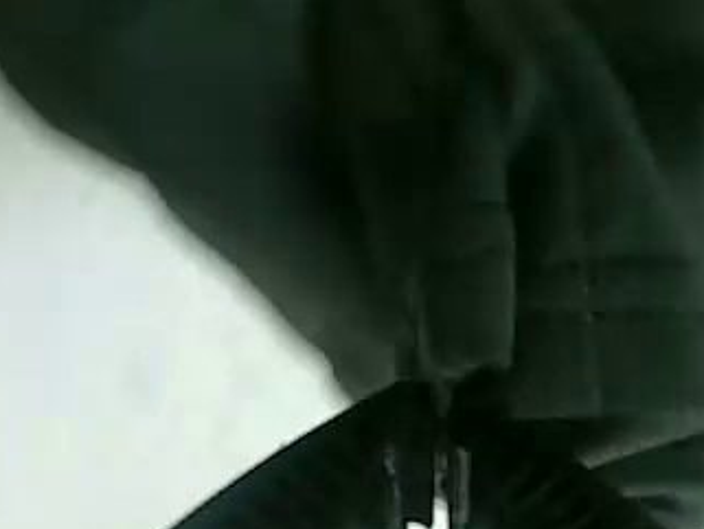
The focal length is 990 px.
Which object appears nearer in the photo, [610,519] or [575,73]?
[610,519]

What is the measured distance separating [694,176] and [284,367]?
8.8cm

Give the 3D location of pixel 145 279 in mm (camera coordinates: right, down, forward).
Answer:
(-39, 3, 195)

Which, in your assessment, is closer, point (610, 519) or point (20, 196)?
point (610, 519)

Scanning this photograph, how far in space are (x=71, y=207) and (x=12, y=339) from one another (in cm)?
3.3

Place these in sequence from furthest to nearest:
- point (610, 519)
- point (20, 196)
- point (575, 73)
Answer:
point (20, 196) > point (575, 73) > point (610, 519)

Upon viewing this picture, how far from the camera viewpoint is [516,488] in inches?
4.44

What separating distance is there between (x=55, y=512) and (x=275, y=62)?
0.373 ft

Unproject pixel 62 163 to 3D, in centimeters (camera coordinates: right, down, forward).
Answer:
(-5.2, -1.8, 18.8)

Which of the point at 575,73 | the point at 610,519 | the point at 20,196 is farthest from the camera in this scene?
the point at 20,196

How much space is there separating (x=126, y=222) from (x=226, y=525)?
0.097m

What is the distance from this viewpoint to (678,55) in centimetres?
15.1

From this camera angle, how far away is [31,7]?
0.172m

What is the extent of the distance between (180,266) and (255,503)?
3.58 inches

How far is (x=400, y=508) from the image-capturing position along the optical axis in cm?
12.4

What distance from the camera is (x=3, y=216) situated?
19.4 centimetres

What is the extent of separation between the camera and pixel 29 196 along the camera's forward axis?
19.1 cm

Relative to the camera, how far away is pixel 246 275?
186 mm

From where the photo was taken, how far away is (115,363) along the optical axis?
205 mm

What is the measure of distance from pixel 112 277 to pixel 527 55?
91 millimetres

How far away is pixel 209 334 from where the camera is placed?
0.199 metres

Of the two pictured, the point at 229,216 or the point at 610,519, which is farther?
the point at 229,216

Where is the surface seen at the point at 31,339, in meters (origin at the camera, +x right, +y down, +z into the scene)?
(-0.062, 0.015, 0.205)
